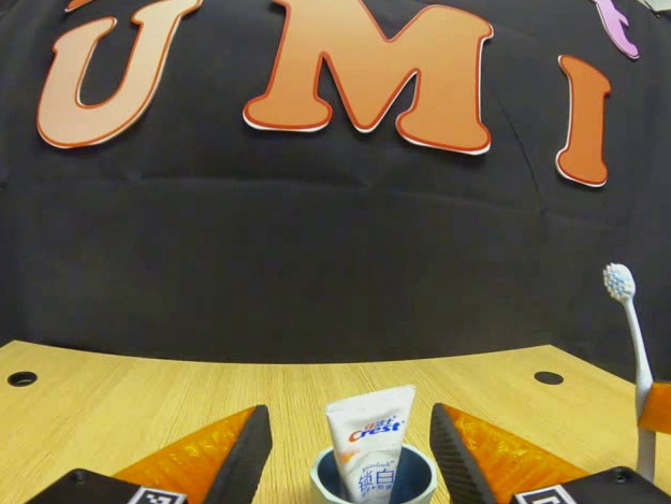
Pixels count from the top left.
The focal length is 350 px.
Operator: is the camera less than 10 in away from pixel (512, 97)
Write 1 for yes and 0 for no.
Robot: 0
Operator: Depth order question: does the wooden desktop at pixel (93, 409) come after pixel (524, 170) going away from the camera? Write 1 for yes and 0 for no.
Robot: 0
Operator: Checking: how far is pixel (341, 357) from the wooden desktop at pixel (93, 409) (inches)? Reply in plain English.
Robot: My estimate is 15.9 in.
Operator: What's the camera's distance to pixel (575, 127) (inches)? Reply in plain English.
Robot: Depth: 20.2 in.
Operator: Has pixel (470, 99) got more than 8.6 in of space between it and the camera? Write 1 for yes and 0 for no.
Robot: 1
